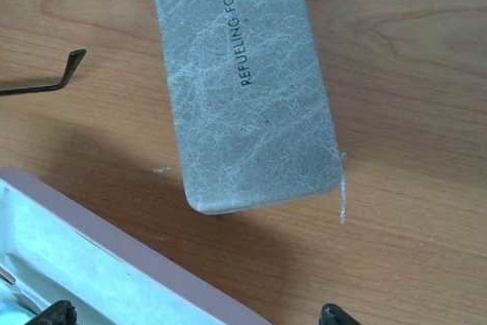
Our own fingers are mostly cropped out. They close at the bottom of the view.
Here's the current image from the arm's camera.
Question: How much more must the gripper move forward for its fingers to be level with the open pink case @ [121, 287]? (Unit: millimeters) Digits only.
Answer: 78

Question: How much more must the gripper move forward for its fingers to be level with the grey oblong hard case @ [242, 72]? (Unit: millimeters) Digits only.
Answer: 102

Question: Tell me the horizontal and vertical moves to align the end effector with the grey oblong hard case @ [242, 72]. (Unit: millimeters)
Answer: right by 19, up by 36

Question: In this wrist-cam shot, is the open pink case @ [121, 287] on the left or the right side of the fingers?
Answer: left

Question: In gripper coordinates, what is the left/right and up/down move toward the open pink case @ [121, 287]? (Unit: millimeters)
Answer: left by 37, down by 63

